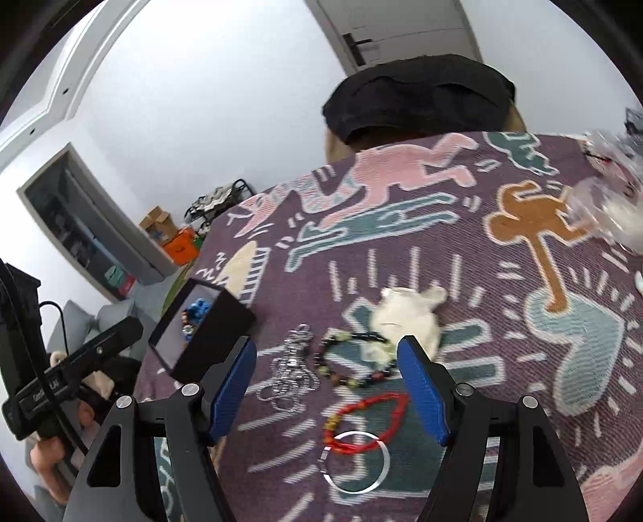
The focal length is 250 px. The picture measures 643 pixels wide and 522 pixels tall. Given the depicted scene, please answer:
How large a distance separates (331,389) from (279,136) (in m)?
1.717

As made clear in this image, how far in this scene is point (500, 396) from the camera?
0.420 feet

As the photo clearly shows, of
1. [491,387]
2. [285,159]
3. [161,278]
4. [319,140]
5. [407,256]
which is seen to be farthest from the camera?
[161,278]

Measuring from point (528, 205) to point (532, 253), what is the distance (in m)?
0.077

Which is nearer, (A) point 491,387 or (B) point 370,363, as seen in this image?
(A) point 491,387

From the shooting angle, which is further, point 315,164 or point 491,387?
point 315,164

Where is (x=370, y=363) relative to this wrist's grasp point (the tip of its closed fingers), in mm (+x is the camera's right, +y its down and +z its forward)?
(36, 35, 64)

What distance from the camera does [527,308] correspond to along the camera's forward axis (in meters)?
0.154

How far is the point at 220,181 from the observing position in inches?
70.87

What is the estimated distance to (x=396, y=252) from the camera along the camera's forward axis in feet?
0.851

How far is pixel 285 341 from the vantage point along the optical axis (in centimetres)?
24.7

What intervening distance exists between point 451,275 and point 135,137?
248.8 centimetres

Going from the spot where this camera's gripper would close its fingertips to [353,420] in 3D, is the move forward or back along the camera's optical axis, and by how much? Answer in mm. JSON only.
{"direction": "forward", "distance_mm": 38}

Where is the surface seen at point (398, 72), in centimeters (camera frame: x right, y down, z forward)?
(17.7, -49.2, 42.8)

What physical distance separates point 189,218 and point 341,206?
1918 mm

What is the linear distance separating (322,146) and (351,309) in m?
1.598

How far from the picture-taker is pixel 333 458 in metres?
0.151

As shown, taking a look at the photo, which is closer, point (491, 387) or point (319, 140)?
point (491, 387)

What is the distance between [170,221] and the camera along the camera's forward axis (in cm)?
215.3

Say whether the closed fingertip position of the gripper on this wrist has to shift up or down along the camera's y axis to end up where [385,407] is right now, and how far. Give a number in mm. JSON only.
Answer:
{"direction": "down", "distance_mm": 62}

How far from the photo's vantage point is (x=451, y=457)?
1.75 inches

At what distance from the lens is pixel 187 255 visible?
236.7 centimetres

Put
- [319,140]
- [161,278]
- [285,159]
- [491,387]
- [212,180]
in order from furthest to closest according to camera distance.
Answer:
[161,278], [212,180], [285,159], [319,140], [491,387]

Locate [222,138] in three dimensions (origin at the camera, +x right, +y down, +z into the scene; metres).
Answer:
(-0.764, -1.021, 1.513)

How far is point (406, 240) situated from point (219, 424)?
251 millimetres

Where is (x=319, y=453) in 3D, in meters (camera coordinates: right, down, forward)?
(-0.004, 0.138, 0.158)

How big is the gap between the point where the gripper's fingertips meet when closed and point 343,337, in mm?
93
